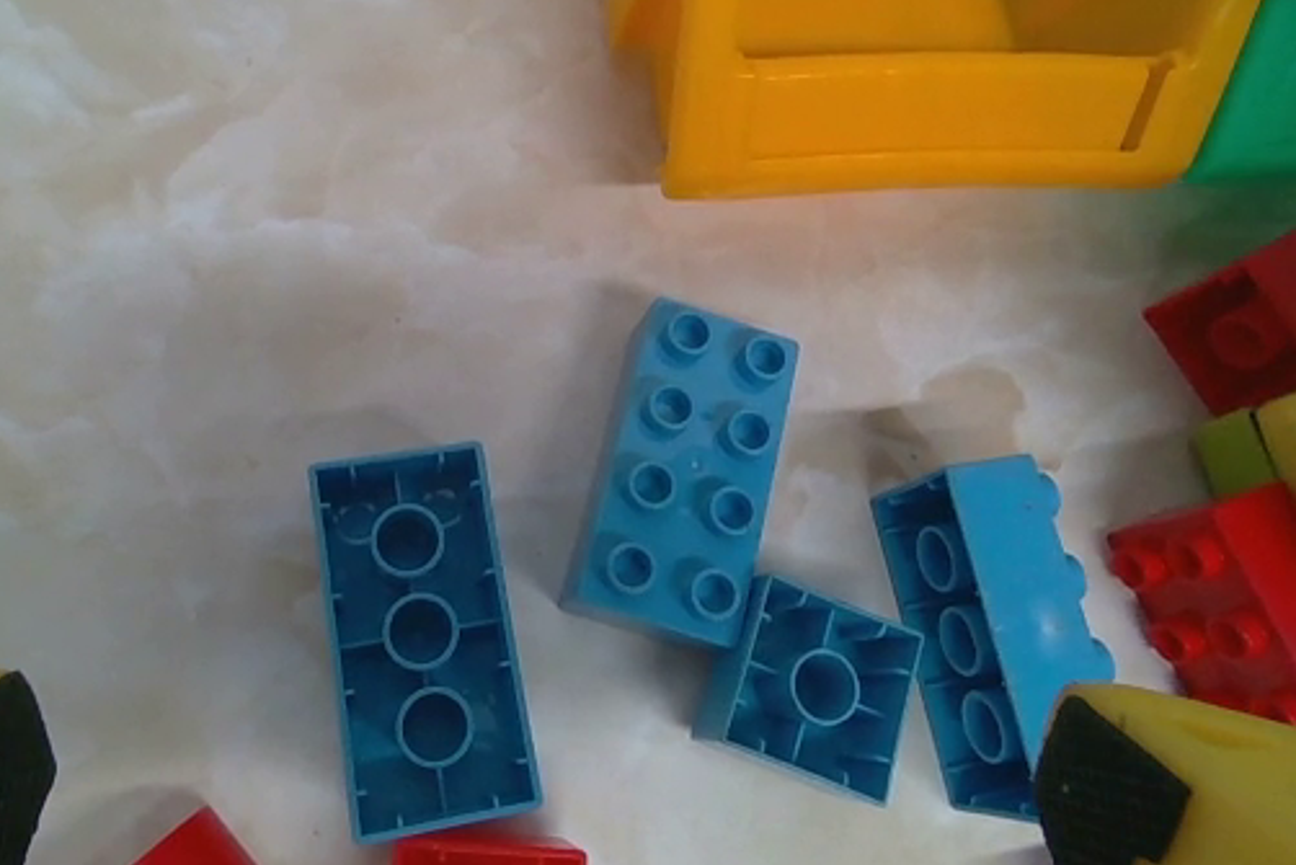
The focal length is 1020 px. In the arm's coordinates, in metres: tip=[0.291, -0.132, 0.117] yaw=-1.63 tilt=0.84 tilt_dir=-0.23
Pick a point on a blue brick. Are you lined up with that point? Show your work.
Blue brick: pixel (435, 724)
Spot straight below the gripper: (445, 735)
Error right in the image ~ -0.002 m
Error up in the image ~ 0.002 m
Image right, in the arm's axes = (cos(yaw), sin(yaw)) = (cos(-1.63), sin(-1.63)) = (-0.059, -0.998)
Image up, in the arm's axes = (-sin(yaw), cos(yaw)) = (0.998, -0.059)
Move = error right * image right + error up * image up = -0.002 * (-0.059, -0.998) + 0.002 * (0.998, -0.059) = (0.002, 0.002) m
Goal = tip + move = (0.291, -0.132) + (0.002, 0.002) = (0.293, -0.130) m
Distance to move = sqrt(0.002**2 + 0.002**2) = 0.003 m
Lined up (within 0.02 m)? 0.003 < 0.02, so yes
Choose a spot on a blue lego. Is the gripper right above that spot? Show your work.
Blue lego: pixel (809, 695)
Spot straight below the gripper: (445, 735)
Error right in the image ~ 0.068 m
Error up in the image ~ 0.007 m
Image right, in the arm's axes = (cos(yaw), sin(yaw)) = (cos(-1.63), sin(-1.63)) = (-0.059, -0.998)
Image up, in the arm's axes = (-sin(yaw), cos(yaw)) = (0.998, -0.059)
Move = error right * image right + error up * image up = 0.068 * (-0.059, -0.998) + 0.007 * (0.998, -0.059) = (0.003, -0.068) m
Goal = tip + move = (0.291, -0.132) + (0.003, -0.068) = (0.294, -0.200) m
Distance to move = sqrt(0.003**2 + (-0.068)**2) = 0.068 m
Lined up (within 0.02 m)? 0.068 >= 0.02, so no
